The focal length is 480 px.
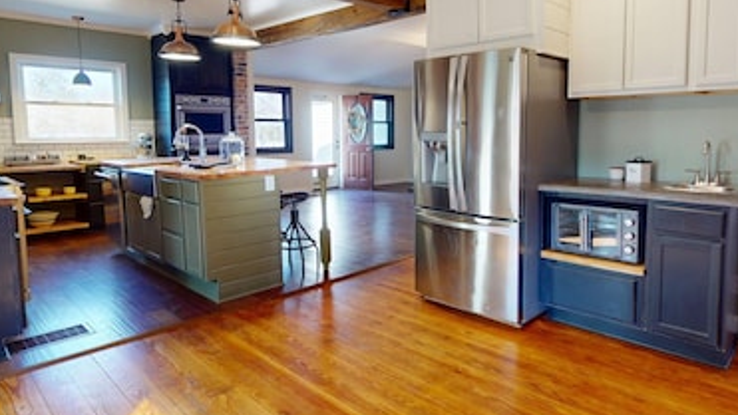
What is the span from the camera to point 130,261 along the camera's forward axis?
4.96 metres

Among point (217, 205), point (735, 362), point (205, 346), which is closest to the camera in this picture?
point (735, 362)

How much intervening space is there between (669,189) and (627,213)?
0.26m

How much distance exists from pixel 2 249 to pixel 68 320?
746mm

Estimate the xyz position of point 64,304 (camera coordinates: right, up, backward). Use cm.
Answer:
(-214, -68, -384)

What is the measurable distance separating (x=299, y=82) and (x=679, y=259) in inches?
316

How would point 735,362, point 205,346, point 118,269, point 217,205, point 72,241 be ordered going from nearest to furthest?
point 735,362
point 205,346
point 217,205
point 118,269
point 72,241

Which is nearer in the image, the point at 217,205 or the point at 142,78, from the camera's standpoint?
the point at 217,205

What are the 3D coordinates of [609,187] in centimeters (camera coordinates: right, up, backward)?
(145, 12, -268)

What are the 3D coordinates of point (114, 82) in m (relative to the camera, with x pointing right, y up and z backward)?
(-3.24, 1.66, -6.58)

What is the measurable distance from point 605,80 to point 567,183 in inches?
26.9

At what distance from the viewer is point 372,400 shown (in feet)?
7.68

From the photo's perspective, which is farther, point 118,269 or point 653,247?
point 118,269

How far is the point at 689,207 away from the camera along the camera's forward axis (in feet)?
7.53

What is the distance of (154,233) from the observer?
4.32 meters

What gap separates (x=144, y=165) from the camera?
4.81m

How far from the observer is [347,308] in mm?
3467

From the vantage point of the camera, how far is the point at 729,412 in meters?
2.00

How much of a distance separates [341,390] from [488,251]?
1.21 m

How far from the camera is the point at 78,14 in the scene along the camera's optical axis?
18.9ft

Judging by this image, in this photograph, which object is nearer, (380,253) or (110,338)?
(110,338)

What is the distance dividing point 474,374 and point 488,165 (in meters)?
1.20

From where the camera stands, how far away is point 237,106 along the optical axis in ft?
22.8
